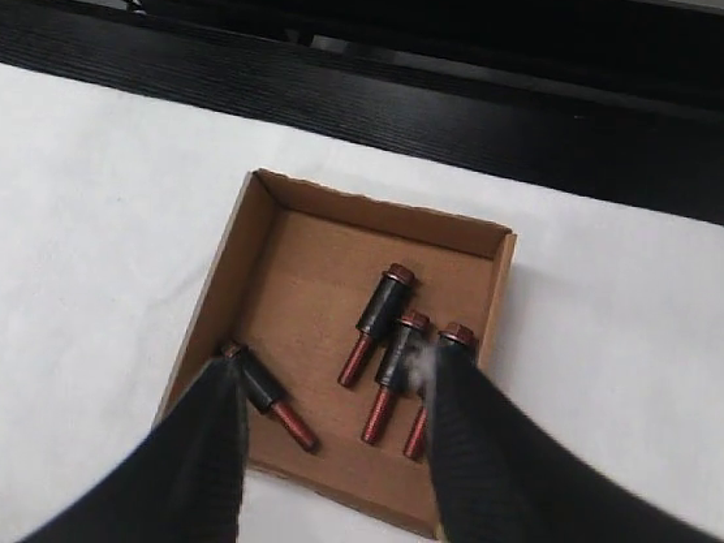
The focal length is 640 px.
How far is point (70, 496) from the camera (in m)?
0.36
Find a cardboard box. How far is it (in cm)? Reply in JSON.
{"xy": [305, 250], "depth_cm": 39.0}
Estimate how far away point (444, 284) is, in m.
0.37
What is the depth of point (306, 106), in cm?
42.8
